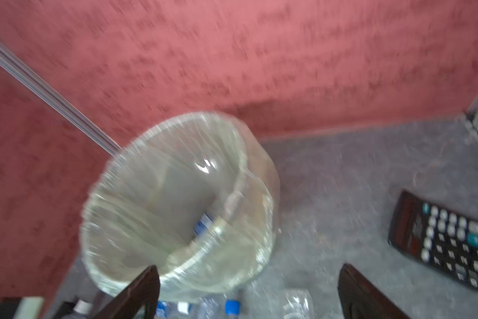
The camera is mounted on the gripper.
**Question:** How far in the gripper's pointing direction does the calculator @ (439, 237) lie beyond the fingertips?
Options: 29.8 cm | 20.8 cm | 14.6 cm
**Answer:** 20.8 cm

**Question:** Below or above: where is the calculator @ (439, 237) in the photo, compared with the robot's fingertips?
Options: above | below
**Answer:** above

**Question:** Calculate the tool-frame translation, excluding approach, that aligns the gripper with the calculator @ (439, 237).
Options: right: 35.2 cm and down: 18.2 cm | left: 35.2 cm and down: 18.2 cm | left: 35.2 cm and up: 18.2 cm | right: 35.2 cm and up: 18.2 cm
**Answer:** right: 35.2 cm and down: 18.2 cm

